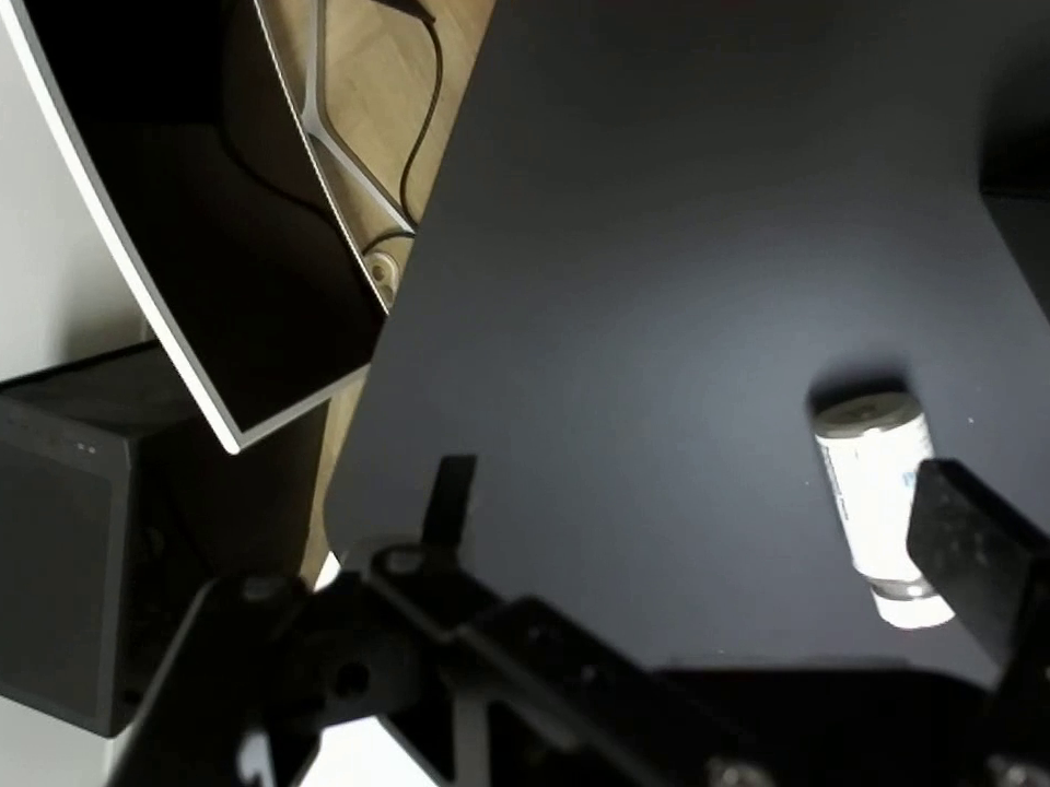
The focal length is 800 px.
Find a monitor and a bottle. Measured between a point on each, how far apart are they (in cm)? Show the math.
Monitor: pixel (208, 198), depth ≈ 99.2 cm
Bottle: pixel (866, 493), depth ≈ 36.5 cm
Offset in the image plane ≈ 63.7 cm
Depth offset = 99.2 - 36.5 = 62.7 cm
Total distance = √(offset in the image plane² + depth offset²) = √(63.7² + 62.7²) = 89.4 cm
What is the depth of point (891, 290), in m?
0.393
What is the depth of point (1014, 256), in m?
0.372
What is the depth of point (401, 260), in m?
1.306
